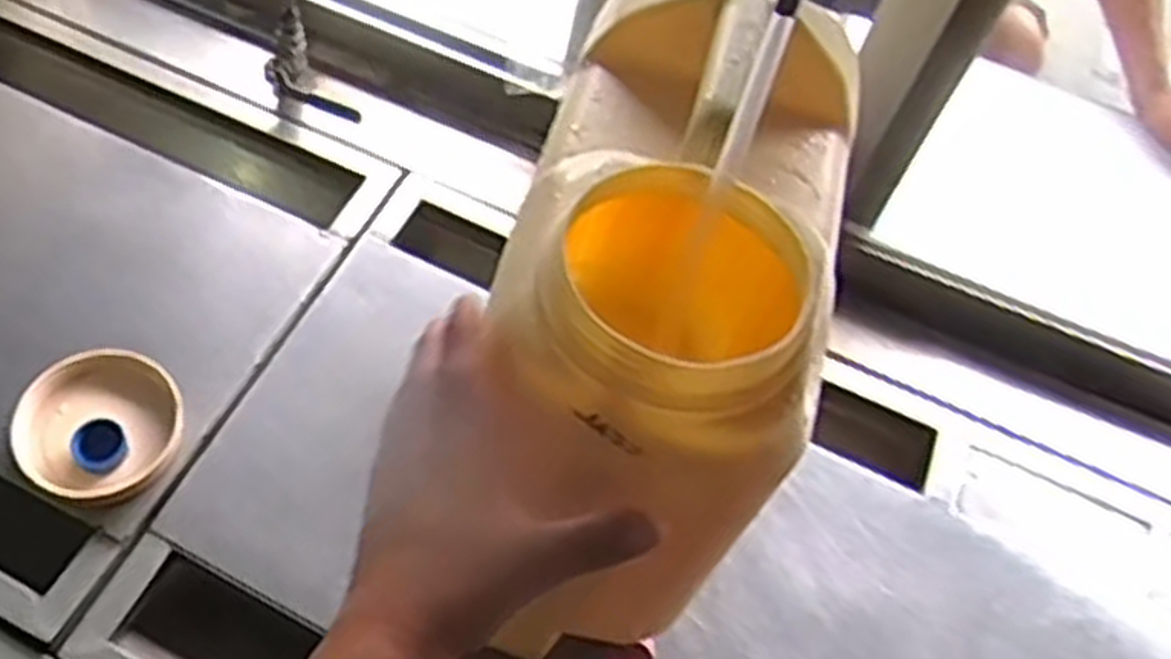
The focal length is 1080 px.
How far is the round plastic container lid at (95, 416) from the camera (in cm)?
86.7
